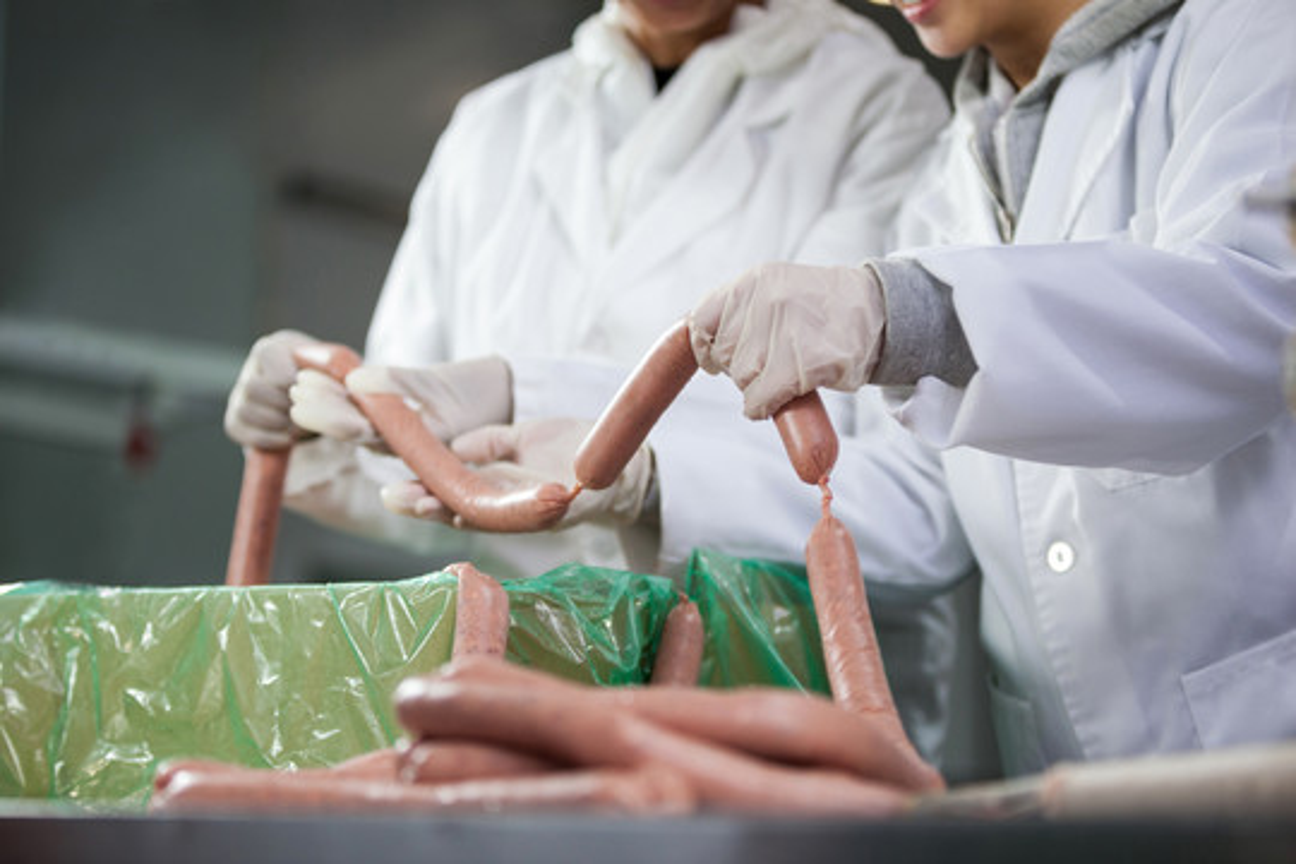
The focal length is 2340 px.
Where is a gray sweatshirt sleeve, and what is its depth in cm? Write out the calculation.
Location: (920, 327)
Endpoints: (898, 260), (939, 378)
Size in the image = sqrt((939 - 898)^2 + (378 - 260)^2) = 125 px
Real size: about 6.4 cm
Depth = focal length * real size / size in the image = 2340 * 6.4 / 125 = 119.8 cm
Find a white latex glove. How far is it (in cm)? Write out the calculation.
Location: (534, 469)
Endpoints: (387, 486), (651, 474)
Size in the image = sqrt((651 - 387)^2 + (486 - 474)^2) = 264 px
Real size: about 17.0 cm
Depth = focal length * real size / size in the image = 2340 * 17.0 / 264 = 150.7 cm
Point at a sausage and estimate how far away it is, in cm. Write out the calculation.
Location: (423, 798)
Endpoints: (150, 802), (692, 798)
Size in the image = sqrt((692 - 150)^2 + (802 - 798)^2) = 542 px
Real size: about 20.5 cm
Depth = focal length * real size / size in the image = 2340 * 20.5 / 542 = 88.5 cm
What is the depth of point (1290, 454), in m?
1.302
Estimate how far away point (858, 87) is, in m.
1.696
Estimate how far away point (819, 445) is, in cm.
118.9
